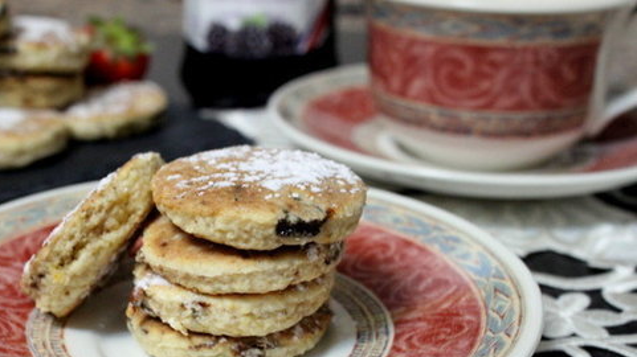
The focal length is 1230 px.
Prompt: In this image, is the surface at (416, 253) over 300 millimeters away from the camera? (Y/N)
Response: Y

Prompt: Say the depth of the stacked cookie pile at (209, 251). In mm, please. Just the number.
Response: 320

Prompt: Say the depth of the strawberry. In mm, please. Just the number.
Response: 603

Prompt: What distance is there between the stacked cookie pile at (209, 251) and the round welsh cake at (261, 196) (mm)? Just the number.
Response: 20

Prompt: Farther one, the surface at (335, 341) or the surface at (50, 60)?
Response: surface at (50, 60)

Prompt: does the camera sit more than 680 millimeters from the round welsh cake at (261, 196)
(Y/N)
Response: N

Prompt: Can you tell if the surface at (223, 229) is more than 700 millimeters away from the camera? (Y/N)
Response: N

